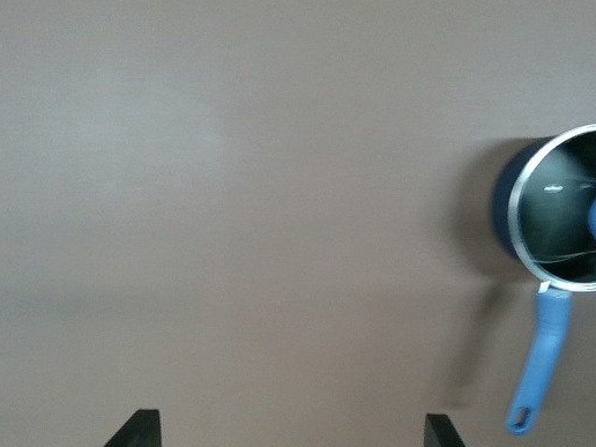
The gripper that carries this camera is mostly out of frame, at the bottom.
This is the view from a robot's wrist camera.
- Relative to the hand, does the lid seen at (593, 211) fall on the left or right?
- Right.
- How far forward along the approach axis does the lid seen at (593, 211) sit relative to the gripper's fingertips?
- 25.4 cm.
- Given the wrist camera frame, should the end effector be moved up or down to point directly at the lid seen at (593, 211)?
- Up.
